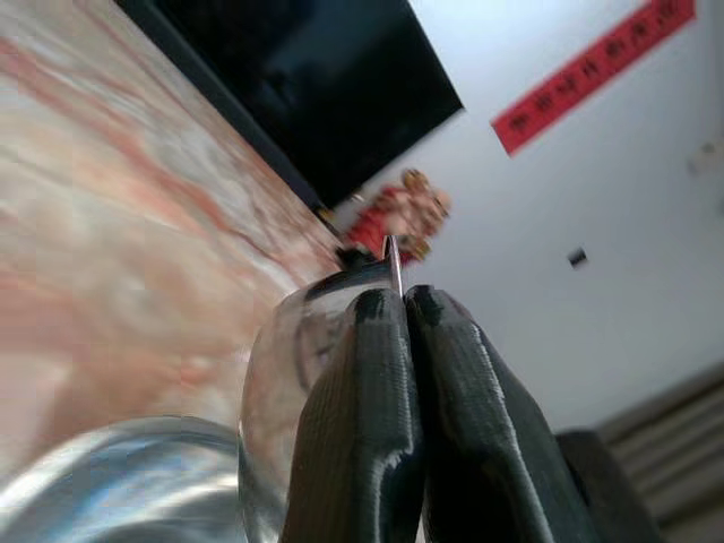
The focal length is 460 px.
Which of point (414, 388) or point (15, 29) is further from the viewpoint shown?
point (15, 29)

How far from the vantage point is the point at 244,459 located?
0.142m

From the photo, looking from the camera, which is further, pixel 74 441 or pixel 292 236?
pixel 292 236

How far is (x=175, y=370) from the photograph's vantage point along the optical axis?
0.912 ft

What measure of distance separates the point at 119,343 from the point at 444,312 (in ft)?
0.759

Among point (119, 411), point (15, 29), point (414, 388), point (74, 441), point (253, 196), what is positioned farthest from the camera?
point (253, 196)

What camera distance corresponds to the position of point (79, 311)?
243mm

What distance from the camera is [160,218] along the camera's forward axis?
38.8 centimetres

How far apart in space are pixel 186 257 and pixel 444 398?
361 mm

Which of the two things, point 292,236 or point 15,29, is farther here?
point 292,236

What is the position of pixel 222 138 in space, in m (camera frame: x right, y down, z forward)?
(-0.241, -0.225, 0.768)

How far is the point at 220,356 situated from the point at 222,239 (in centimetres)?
18.6

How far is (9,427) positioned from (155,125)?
1.475 ft

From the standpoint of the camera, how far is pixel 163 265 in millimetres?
345

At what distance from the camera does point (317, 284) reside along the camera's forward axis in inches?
6.37

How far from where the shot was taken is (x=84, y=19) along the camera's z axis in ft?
1.860

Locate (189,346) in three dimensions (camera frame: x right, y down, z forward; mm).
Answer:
(-118, 50, 306)

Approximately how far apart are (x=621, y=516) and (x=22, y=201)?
12.31 inches

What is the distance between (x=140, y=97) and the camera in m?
0.548

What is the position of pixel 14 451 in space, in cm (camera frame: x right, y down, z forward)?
(-12.1, 6.2, 15.7)

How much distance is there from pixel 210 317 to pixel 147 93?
14.94 inches

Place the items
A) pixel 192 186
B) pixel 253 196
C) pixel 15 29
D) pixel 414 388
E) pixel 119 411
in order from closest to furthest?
pixel 414 388
pixel 119 411
pixel 15 29
pixel 192 186
pixel 253 196

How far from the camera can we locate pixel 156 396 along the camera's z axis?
0.816 feet
